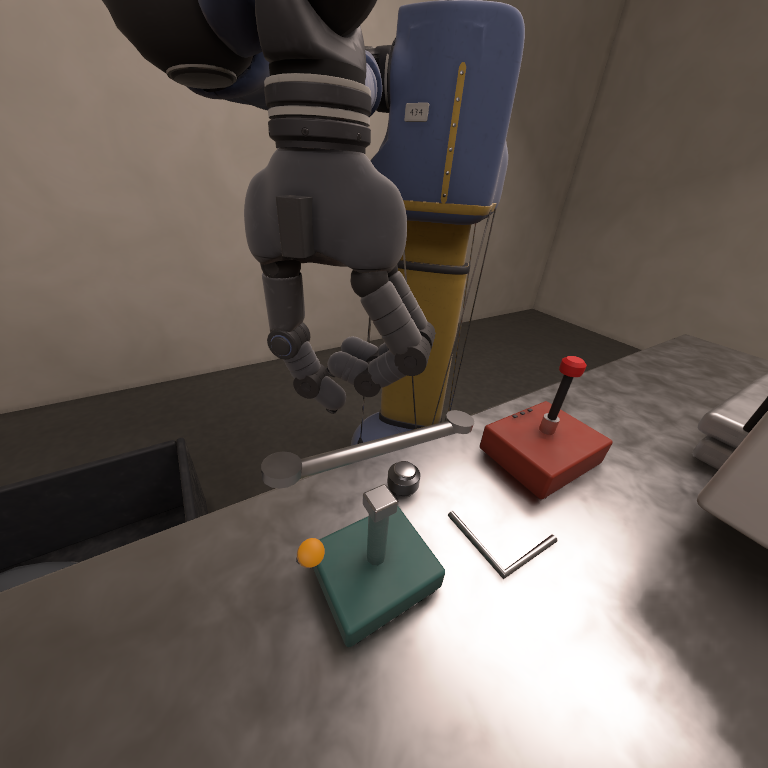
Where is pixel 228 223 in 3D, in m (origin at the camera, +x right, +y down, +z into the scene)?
(-0.975, -1.006, 2.080)

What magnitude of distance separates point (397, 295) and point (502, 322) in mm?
3770

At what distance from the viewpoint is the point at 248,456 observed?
69.71 inches

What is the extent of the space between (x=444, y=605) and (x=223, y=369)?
248.7cm

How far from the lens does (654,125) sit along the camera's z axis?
2.80 metres

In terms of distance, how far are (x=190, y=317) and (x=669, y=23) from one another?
4.26m

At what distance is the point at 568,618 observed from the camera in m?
0.41

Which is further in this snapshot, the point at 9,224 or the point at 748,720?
the point at 9,224

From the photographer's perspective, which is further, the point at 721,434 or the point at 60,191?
the point at 60,191

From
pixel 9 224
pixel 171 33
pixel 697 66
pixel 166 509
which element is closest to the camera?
pixel 171 33

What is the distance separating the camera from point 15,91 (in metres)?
1.45

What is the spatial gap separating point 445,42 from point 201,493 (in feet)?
5.60

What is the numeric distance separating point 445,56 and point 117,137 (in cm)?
175.5

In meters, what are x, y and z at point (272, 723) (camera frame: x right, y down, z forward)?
(-0.108, 0.328, 0.321)

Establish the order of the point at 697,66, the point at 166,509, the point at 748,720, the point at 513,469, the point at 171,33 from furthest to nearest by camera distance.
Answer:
1. the point at 697,66
2. the point at 166,509
3. the point at 513,469
4. the point at 748,720
5. the point at 171,33

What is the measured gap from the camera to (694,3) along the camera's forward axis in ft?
8.05

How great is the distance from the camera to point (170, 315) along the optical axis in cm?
215.7

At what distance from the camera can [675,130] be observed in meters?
2.70

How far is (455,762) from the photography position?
30.6 cm

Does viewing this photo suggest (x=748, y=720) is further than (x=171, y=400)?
No

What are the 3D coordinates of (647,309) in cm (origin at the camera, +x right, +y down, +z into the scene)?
(249.7, -70.6, 314.6)

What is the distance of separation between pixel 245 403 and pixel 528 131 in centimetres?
326.4

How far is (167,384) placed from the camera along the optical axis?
230.4 cm
